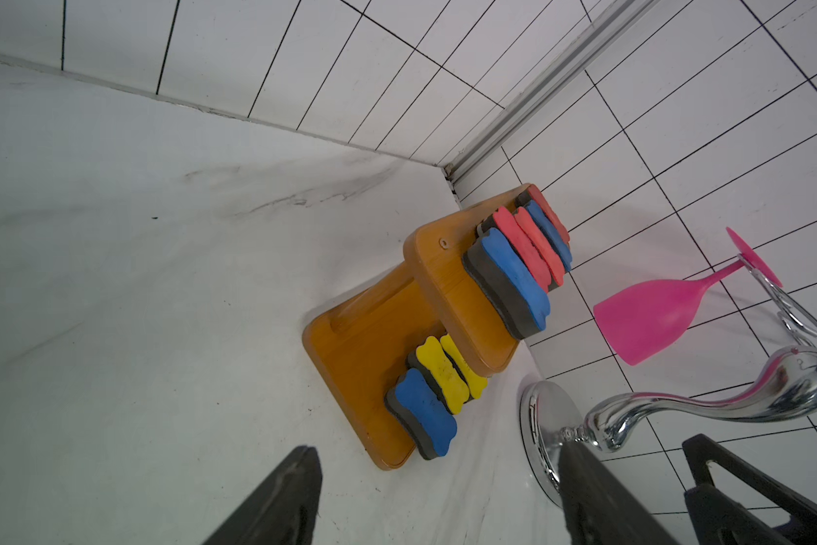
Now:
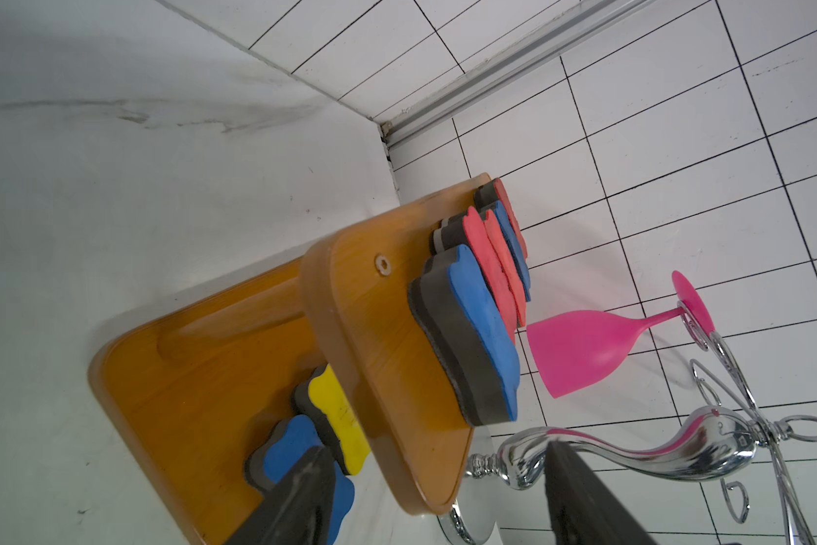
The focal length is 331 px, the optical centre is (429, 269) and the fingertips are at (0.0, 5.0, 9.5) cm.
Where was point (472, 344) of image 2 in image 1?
[504, 283]
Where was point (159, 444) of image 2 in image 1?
[338, 378]
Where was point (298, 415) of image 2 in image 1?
[411, 368]
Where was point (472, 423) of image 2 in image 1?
[516, 336]
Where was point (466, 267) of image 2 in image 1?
[495, 239]
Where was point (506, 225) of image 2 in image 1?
[540, 216]
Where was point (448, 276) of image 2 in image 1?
[482, 244]
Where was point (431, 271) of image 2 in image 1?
[474, 244]
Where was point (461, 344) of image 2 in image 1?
[497, 284]
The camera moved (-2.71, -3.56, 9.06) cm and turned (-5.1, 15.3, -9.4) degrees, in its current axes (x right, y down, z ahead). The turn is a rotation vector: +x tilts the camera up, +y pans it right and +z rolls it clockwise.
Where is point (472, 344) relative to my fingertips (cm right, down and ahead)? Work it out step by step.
Same point in image 1: (504, 283)
Lens distortion: small
With the camera's turn undone = (504, 283) rotated by (5.1, -15.3, 9.4) degrees = (414, 258)
Disparity in y = 258 - 344 = -86 px
Pixels from centre = 258 - 269 = -11 px
Depth = (focal length * move down - pixels from centre * move ahead) / disparity = (331 * (-3.56) - (-11) * 9.06) / (-86) = (-1178.36 - (-99.66)) / (-86) = -1078.7 / (-86) = 12.5 cm
Right of the camera: about 1.6 cm
Down from the camera: about 2.7 cm
From the fingertips = (right, down, depth) - fingertips = (1.6, 2.7, 12.5) - (0.0, 5.0, 9.5) = (1.6, -2.3, 3.0) cm
Between the fingers? no
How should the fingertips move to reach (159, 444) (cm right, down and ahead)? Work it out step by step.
Same point in image 1: (338, 378)
Lens distortion: small
With the camera's turn undone = (338, 378) rotated by (5.1, -15.3, 9.4) degrees = (220, 332)
Disparity in y = 332 - 444 = -112 px
Pixels from centre = 332 - 269 = 63 px
Depth = (focal length * move down - pixels from centre * move ahead) / disparity = (331 * (-3.56) - 63 * 9.06) / (-112) = (-1178.36 - 570.78) / (-112) = -1749.14 / (-112) = 15.6 cm
Right of the camera: about -12.9 cm
Down from the camera: about 7.8 cm
From the fingertips = (right, down, depth) - fingertips = (-12.9, 7.8, 15.6) - (0.0, 5.0, 9.5) = (-12.9, 2.8, 6.1) cm
Between the fingers? no
